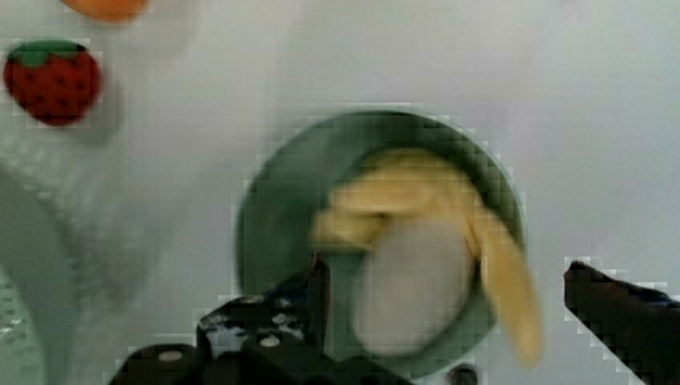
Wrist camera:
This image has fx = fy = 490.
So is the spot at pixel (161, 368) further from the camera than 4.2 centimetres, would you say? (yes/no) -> Yes.
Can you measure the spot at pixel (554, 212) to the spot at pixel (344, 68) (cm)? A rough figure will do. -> The vector from the spot at pixel (554, 212) to the spot at pixel (344, 68) has a length of 14 centimetres.
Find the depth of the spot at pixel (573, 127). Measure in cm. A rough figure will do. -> Seen from the camera, the spot at pixel (573, 127) lies at a depth of 27 centimetres.
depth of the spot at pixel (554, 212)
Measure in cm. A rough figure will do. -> The distance between the lens and the spot at pixel (554, 212) is 27 centimetres.
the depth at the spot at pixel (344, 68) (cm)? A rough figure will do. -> Seen from the camera, the spot at pixel (344, 68) lies at a depth of 28 centimetres.
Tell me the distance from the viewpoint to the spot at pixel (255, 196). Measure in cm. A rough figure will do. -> Along the camera's viewing axis, the spot at pixel (255, 196) is 28 centimetres out.
